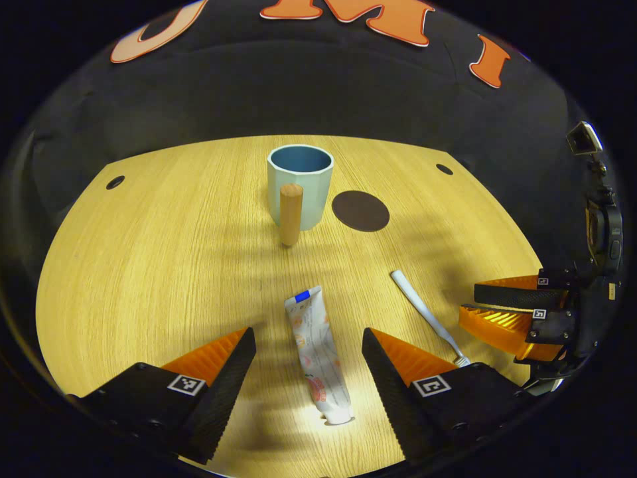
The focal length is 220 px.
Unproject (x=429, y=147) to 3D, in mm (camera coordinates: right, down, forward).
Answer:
(355, -326, 547)

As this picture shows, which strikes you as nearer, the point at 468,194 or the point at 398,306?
the point at 398,306

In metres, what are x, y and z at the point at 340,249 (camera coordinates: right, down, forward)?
(0.028, 0.014, 0.261)

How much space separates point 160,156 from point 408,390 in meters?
0.595

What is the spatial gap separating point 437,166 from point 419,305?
1.459ft

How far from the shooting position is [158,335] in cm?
15.4

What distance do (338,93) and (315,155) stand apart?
30.0cm

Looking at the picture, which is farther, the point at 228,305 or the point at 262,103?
the point at 262,103

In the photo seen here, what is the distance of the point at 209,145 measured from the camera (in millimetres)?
403

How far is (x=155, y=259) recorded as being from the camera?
21.2 centimetres

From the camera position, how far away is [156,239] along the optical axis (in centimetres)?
23.1

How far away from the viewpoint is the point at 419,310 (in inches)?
8.25

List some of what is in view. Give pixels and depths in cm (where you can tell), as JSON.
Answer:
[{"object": "wooden handle", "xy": [290, 214], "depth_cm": 19.3}, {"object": "dark round coaster", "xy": [359, 210], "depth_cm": 30.6}, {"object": "wooden desktop", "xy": [146, 266], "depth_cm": 20.1}, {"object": "pale blue cup", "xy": [300, 186]}, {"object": "toothbrush", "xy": [426, 315], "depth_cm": 20.4}, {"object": "white toothpaste tube", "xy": [318, 352]}]

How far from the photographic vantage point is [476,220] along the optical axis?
13.59 inches

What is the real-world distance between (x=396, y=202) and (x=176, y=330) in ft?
1.224

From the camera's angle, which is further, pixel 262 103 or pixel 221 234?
pixel 262 103

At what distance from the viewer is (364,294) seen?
0.224 meters

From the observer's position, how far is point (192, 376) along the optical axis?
67 mm
